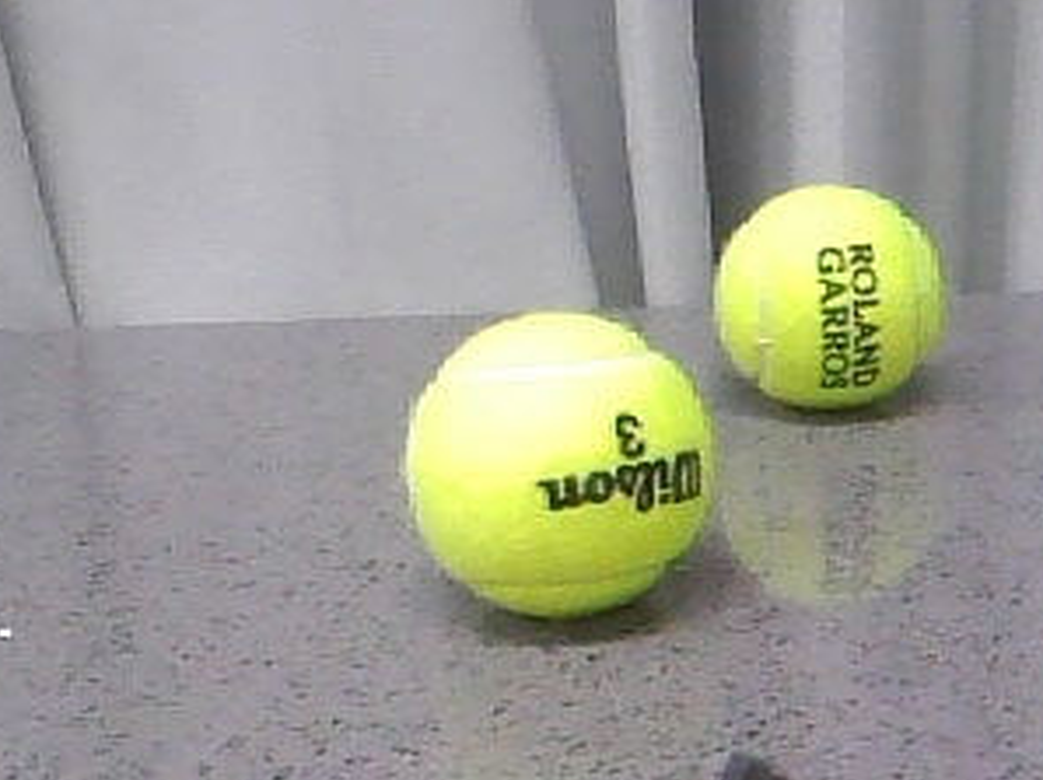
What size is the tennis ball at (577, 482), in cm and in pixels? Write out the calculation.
Actual size ≈ 6.6 cm
Edges: (451, 356), (664, 569)
Size in pixels = √((664 - 451)² + (569 - 356)²) = 301 px
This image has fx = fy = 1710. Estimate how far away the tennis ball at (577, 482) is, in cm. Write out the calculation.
Depth = focal length · actual size / size in pixels = 1710 · 6.6 / 301 = 37.5 cm
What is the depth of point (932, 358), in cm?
58.4
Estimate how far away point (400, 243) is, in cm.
65.1
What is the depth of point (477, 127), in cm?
63.1
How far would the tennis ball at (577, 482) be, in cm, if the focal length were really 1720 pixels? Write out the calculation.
Depth = focal length · actual size / size in pixels = 1720 · 6.6 / 301 = 37.7 cm
